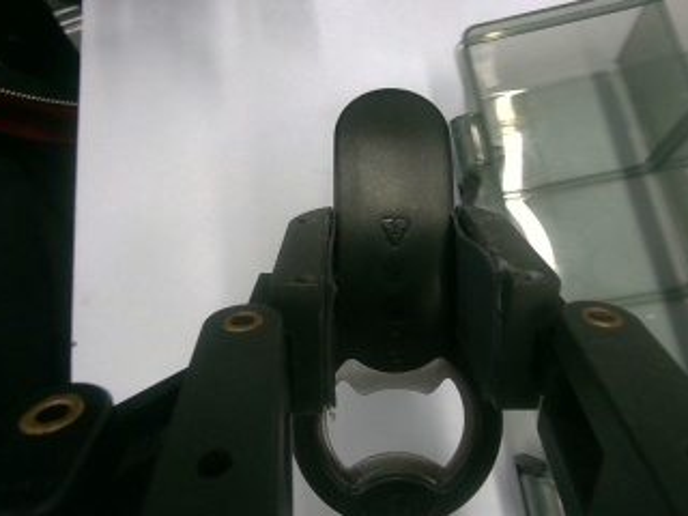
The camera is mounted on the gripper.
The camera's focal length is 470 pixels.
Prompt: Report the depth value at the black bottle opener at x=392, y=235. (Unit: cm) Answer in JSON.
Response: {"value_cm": 9.0}

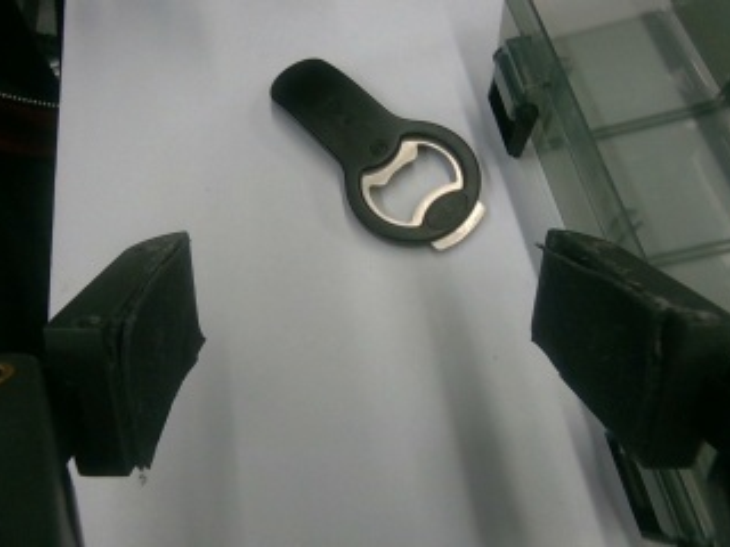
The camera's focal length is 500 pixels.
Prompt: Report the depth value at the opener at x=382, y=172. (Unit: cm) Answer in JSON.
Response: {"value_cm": 17.6}

